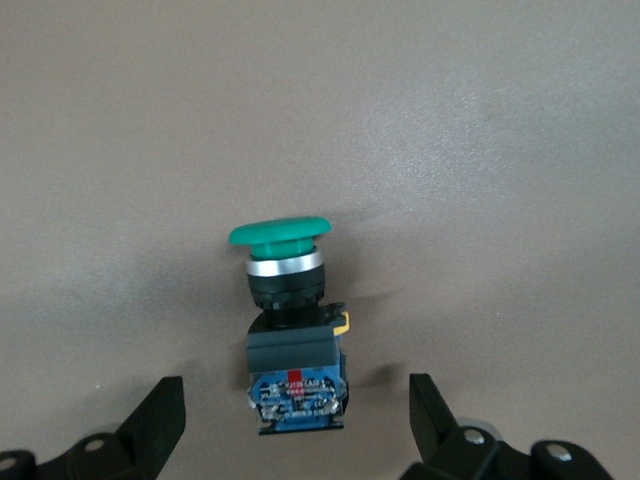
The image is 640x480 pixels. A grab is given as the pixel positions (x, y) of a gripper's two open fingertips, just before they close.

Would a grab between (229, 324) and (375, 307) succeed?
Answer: Yes

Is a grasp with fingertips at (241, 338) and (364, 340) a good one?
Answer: Yes

